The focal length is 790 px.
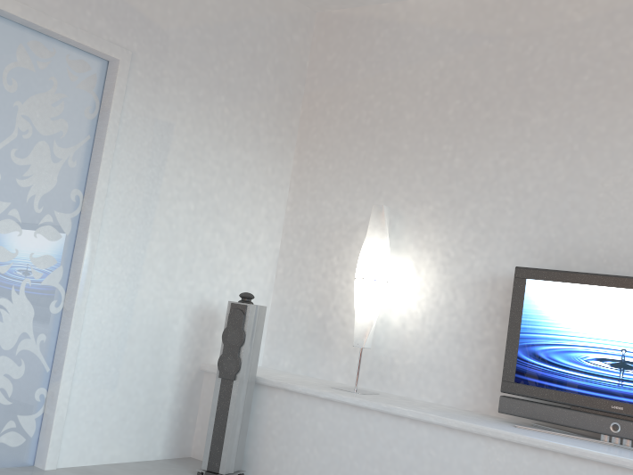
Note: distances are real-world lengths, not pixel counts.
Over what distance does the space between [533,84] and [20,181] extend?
3.22m

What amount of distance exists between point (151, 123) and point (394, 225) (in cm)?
180

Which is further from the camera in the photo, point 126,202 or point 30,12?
point 126,202

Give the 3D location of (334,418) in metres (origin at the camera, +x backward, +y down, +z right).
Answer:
(-4.90, 1.12, 0.11)

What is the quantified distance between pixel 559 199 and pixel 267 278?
91.0 inches

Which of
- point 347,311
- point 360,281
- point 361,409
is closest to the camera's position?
point 361,409

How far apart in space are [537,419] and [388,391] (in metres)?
1.18

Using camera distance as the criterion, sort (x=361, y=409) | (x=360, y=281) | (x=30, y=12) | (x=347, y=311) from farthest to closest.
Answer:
(x=347, y=311) > (x=360, y=281) > (x=361, y=409) > (x=30, y=12)

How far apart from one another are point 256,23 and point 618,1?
252 cm

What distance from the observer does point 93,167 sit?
484cm

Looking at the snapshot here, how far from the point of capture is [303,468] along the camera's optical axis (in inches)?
196

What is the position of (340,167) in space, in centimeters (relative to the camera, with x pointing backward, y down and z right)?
(-596, -53, 18)

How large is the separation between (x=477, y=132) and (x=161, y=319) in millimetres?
2457

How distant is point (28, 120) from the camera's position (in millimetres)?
4527

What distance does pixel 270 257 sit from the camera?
6.11m

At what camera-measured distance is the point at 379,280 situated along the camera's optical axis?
5187 millimetres

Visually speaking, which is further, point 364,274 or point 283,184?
point 283,184

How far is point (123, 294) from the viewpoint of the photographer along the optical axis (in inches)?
198

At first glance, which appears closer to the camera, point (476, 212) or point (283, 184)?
point (476, 212)

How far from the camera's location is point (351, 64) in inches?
238

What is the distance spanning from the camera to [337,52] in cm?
616

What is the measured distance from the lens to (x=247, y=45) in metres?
5.75

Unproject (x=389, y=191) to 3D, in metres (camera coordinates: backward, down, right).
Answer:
(-5.66, -0.33, 0.52)
